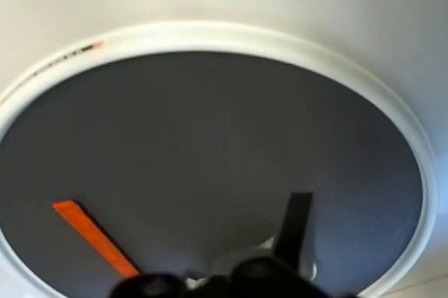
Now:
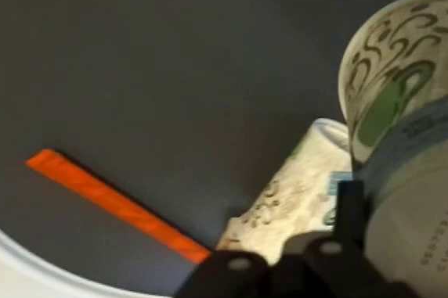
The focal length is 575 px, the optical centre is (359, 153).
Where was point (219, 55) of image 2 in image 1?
[225, 177]
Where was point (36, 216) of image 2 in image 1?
[40, 239]
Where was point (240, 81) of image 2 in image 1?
[233, 197]
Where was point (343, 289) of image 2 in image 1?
on the gripper
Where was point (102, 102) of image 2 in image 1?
[127, 183]
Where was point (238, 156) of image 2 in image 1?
[211, 241]
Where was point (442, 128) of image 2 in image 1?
moved
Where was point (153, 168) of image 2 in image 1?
[143, 232]
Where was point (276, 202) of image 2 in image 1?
hidden
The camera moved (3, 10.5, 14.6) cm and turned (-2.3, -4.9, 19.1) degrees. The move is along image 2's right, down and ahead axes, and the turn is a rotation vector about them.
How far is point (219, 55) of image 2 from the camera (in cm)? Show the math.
Same point in image 1: (225, 177)
Lens distortion: small
Corrected for the turn = (225, 177) rotated by (2.3, 4.9, -19.1) degrees = (286, 188)
Parallax in y = 188 - 55 = 133 px
Pixels from centre = 188 - 153 = 35 px
Depth = (focal length * move down - pixels from centre * move ahead) / parallax = (575 * 10.5 - 35 * 14.6) / 133 = (6037.5 - 511) / 133 = 5526.5 / 133 = 41.6 cm
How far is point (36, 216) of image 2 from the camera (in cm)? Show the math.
Same point in image 1: (40, 239)
Lens distortion: small
Corrected for the turn = (40, 239) rotated by (2.3, 4.9, -19.1) degrees = (142, 300)
Parallax in x = 142 - 36 = 106 px
Pixels from centre = 142 - 359 = -217 px
Depth = (focal length * move right - pixels from centre * move ahead) / parallax = (575 * 3 - (-217) * 14.6) / 106 = (1725 - (-3168.2)) / 106 = 4893.2 / 106 = 46.2 cm
